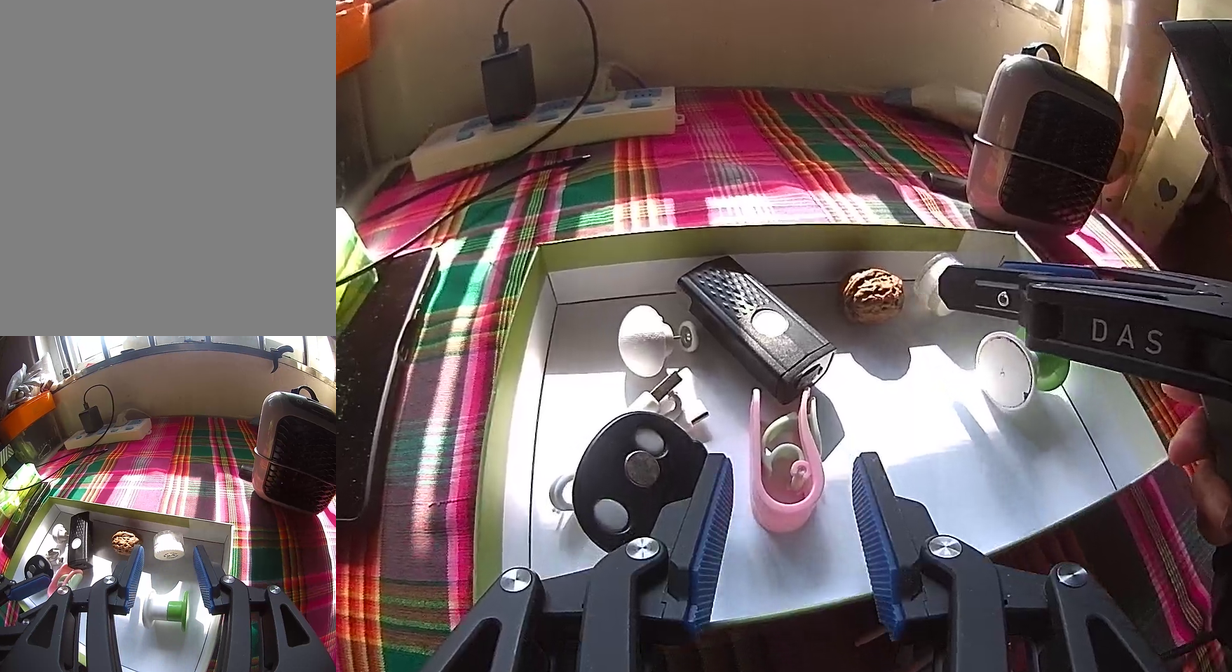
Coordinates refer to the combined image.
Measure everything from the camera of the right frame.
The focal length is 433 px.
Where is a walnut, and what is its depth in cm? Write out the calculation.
Position in the image: (873, 293)
Edges: (842, 296), (904, 296)
Apparent size = 904 − 842 = 62 px
Real size ≈ 2.8 cm
Distance = focal length × real size / apparent size = 433 × 2.8 / 62 = 19.6 cm
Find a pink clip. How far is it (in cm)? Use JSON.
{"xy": [784, 475], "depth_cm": 13.2}
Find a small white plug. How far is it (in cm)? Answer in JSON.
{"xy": [669, 398], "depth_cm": 15.1}
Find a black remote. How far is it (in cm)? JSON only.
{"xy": [757, 327], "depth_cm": 15.7}
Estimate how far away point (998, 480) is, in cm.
15.3
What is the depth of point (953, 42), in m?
0.436
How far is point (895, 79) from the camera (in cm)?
46.6
